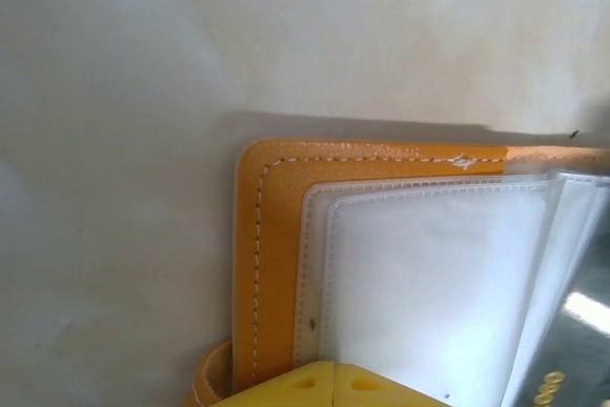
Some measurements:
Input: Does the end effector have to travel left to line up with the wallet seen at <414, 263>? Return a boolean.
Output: false
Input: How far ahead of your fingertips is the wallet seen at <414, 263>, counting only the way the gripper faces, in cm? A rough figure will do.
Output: 1
